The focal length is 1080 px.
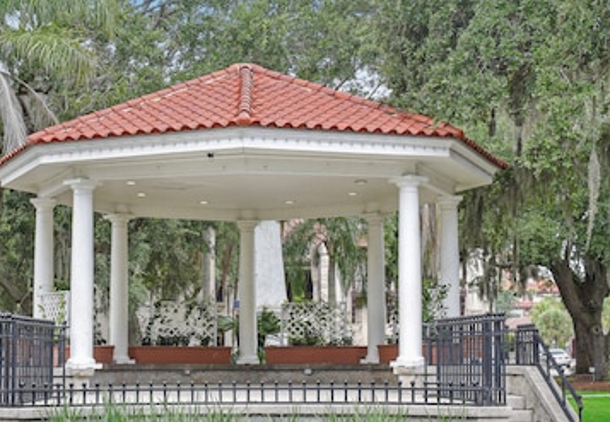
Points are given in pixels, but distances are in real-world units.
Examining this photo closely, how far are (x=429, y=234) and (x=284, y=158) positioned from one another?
833 centimetres

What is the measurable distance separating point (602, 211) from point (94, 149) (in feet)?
80.6

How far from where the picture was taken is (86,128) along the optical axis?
14.4 m

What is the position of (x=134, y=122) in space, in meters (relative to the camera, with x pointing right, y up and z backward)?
(-2.30, 1.20, -14.52)

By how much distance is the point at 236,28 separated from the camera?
28.9 metres

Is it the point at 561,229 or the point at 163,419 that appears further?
the point at 561,229

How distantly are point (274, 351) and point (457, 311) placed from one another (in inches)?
147

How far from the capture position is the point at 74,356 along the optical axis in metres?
14.5

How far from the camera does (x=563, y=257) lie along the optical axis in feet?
128

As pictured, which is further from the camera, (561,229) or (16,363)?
(561,229)

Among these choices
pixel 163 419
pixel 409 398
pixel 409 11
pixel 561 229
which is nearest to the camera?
pixel 163 419

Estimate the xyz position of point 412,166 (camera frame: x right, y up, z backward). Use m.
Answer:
(1.44, 0.59, -14.62)

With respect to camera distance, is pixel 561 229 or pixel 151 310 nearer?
pixel 151 310

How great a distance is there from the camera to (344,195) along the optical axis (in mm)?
18160

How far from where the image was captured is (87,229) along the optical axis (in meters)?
14.7

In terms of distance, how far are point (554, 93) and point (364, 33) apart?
14.8 metres

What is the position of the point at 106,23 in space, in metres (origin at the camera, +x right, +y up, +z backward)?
(-3.96, 3.76, -21.50)

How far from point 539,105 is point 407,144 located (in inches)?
72.4

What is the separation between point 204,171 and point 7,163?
3310 mm

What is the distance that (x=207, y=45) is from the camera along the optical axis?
29.5 metres

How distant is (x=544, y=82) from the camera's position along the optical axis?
1401 centimetres

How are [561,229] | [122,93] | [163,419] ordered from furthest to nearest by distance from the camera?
1. [561,229]
2. [122,93]
3. [163,419]

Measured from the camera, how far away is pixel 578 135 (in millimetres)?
14963
